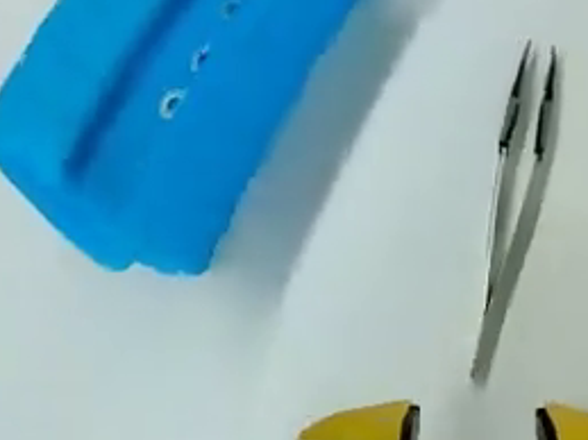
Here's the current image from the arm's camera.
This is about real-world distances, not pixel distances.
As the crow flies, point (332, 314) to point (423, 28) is 0.116 m.
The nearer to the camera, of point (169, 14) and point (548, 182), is point (548, 182).
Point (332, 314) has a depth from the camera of 0.162 m.
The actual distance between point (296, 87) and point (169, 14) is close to 0.096 m.
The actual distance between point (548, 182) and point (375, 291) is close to 0.070 m.
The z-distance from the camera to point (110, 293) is 0.202 m.
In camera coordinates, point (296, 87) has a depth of 0.185 m.
